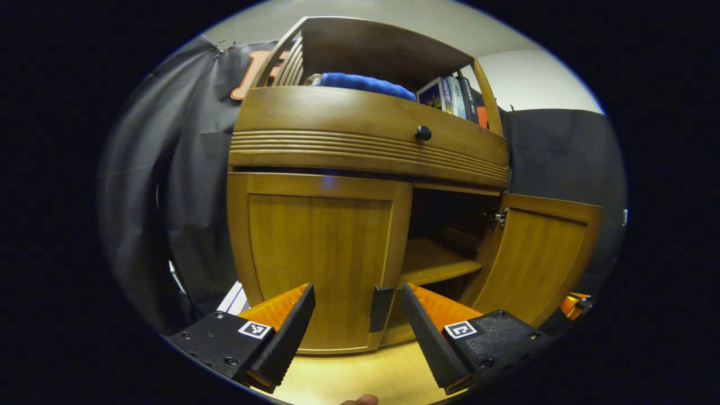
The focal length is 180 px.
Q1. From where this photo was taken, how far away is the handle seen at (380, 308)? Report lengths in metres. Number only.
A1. 0.276

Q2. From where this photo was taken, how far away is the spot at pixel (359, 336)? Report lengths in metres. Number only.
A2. 0.302

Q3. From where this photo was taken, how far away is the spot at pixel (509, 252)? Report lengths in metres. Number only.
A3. 0.286

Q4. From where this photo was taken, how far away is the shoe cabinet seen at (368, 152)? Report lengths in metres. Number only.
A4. 0.232

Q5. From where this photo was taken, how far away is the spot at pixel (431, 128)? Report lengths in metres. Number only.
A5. 0.249

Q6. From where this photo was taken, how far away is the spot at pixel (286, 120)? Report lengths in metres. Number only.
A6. 0.201

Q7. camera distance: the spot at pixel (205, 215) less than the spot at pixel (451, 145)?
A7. No.

